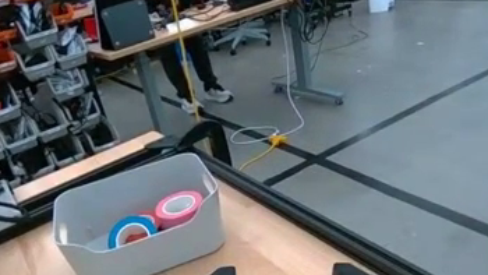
Width-wise, the tape bin at (99, 203) comes in at 182 mm.
The depth of the tape bin at (99, 203) is 610 mm.
